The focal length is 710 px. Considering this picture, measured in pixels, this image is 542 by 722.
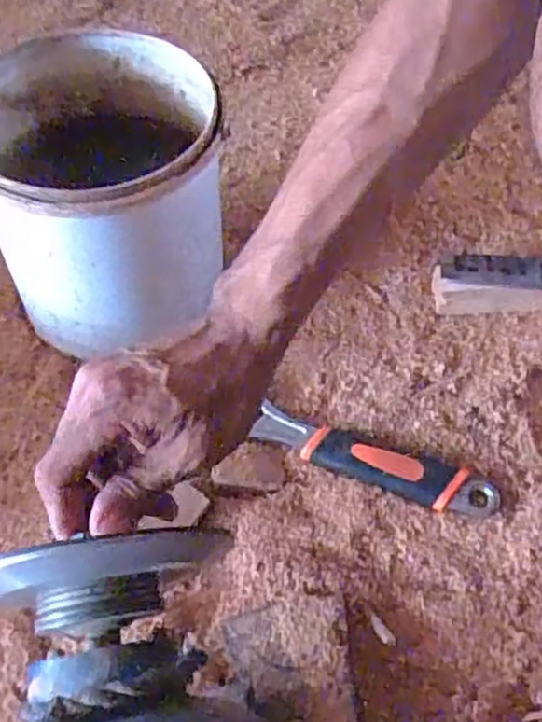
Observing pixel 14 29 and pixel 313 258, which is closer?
pixel 313 258

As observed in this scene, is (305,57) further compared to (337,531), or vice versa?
(305,57)

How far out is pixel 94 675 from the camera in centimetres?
26.8

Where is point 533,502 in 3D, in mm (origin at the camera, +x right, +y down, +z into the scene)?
(187, 101, 506)

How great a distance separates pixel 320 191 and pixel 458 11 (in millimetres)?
103

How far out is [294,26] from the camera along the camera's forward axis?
897 millimetres

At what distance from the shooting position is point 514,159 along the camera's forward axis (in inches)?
28.25

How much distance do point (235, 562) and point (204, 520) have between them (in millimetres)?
38

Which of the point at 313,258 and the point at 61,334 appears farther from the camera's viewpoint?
the point at 61,334

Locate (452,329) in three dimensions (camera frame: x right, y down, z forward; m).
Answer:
(0.155, -0.027, 0.605)

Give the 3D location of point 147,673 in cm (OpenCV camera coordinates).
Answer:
(-4.7, 11.9, 27.0)

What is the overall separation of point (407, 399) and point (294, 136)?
13.59 inches

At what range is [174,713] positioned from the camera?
0.263 m

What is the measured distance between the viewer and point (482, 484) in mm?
511

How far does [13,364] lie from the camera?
1.877ft

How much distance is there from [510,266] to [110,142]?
13.44 inches

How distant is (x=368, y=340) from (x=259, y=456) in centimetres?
14.9

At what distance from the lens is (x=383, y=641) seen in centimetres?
44.8

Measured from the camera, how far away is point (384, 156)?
33.2cm

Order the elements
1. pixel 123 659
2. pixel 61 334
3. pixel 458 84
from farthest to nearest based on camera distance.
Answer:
1. pixel 61 334
2. pixel 458 84
3. pixel 123 659

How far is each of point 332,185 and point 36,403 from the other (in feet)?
1.067

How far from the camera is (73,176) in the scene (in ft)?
1.827

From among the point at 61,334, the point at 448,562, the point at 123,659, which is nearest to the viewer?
the point at 123,659
